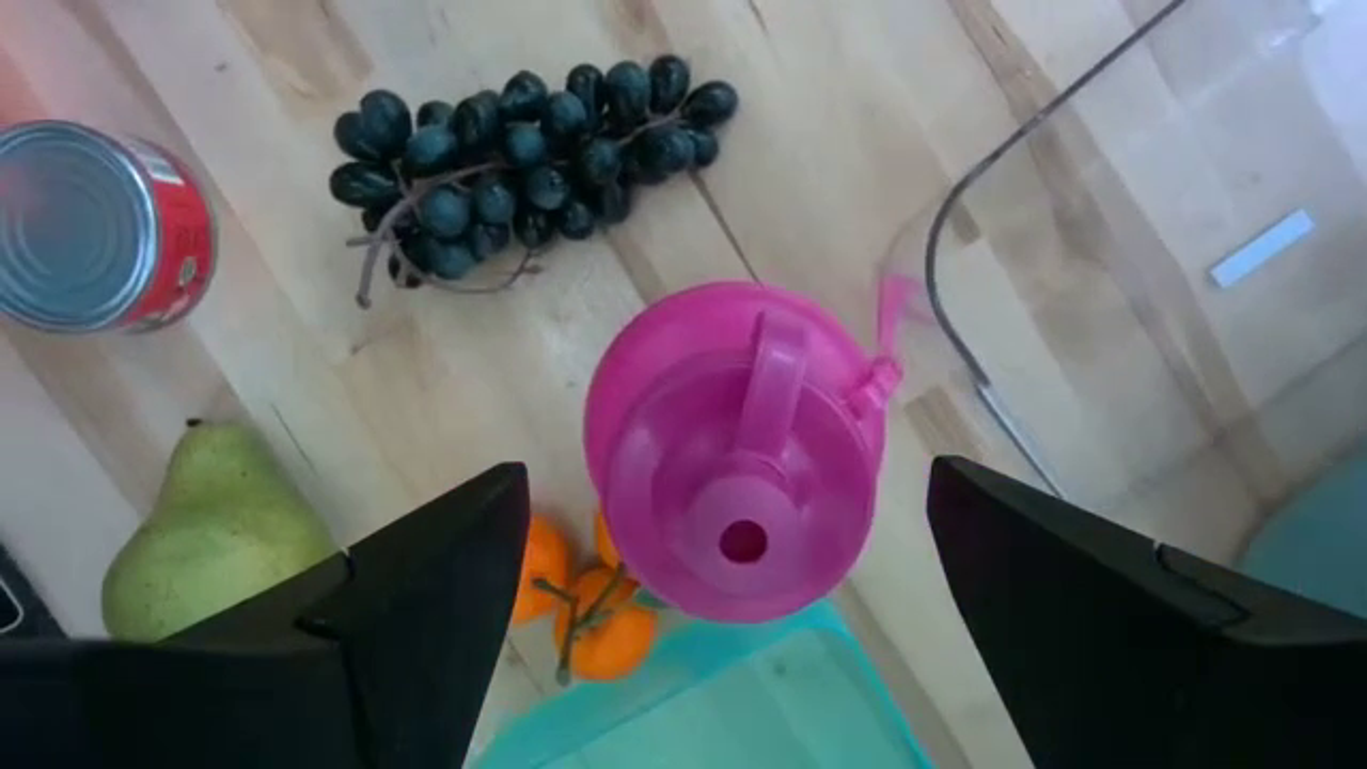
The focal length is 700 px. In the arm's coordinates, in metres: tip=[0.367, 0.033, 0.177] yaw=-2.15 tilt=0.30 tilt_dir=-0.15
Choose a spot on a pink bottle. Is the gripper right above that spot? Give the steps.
Pink bottle: at (737, 456)
Spot straight below the gripper: (748, 500)
Gap right in the image ≈ -0.001 m
Gap up in the image ≈ 0.008 m
Image right, in the arm's axes = (cos(yaw), sin(yaw)) = (cos(-2.15), sin(-2.15)) = (-0.547, -0.837)
Image up, in the arm's axes = (-sin(yaw), cos(yaw)) = (0.837, -0.547)
Move = gap right × image right + gap up × image up = -0.001 × (-0.547, -0.837) + 0.008 × (0.837, -0.547) = (0.007, -0.004) m
New position = tip + move = (0.367, 0.033) + (0.007, -0.004) = (0.374, 0.029) m
Distance to move = √(0.007² + (-0.004)²) = 0.008 m
Lined up (within 0.02 m)? 0.008 < 0.02, so yes
